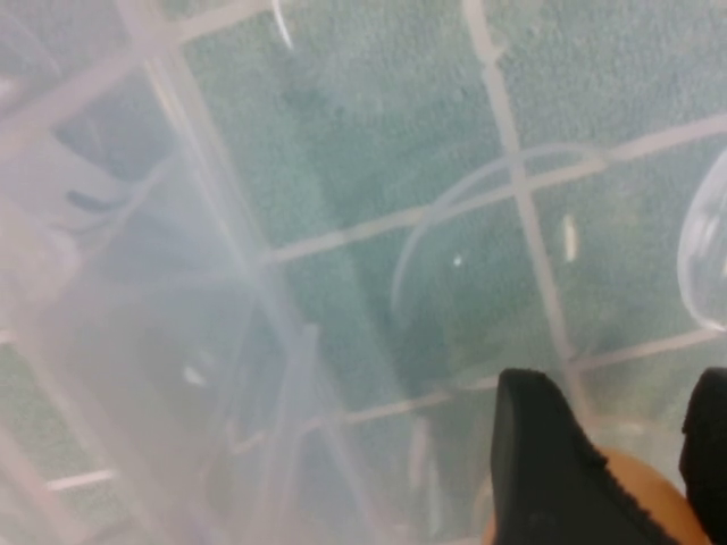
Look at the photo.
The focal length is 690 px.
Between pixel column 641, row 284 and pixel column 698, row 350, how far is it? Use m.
0.018 m

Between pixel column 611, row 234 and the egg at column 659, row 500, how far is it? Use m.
0.043 m

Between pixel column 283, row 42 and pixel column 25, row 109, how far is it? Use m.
0.045 m

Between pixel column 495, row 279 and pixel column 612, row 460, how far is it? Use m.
0.037 m

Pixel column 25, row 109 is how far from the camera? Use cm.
11.2 cm

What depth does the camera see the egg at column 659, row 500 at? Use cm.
11.0 cm

